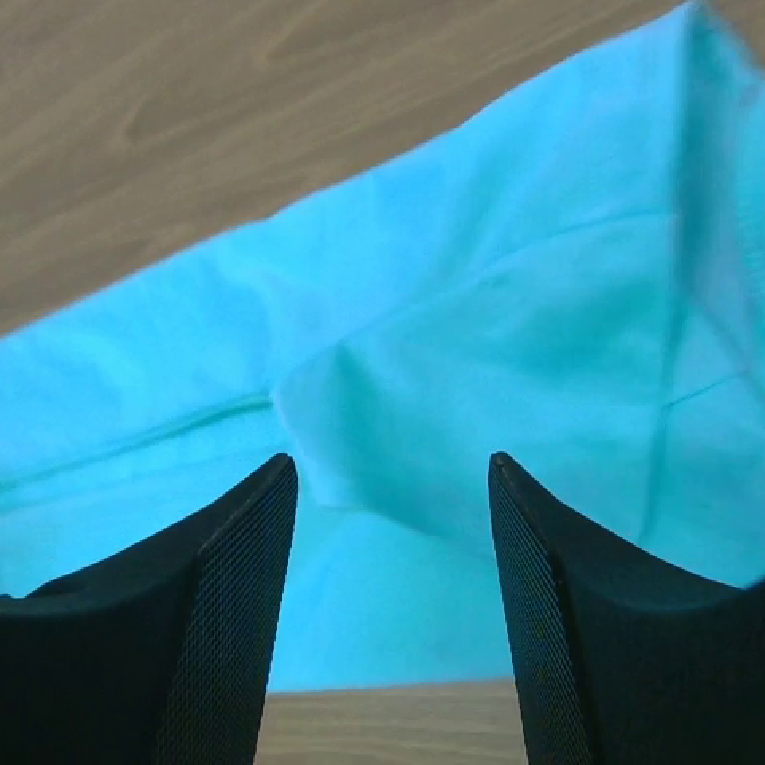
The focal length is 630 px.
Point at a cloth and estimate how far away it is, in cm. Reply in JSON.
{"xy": [557, 287], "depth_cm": 23.6}
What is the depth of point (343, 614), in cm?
28.5
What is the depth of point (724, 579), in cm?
22.0
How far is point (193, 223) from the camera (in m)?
0.345
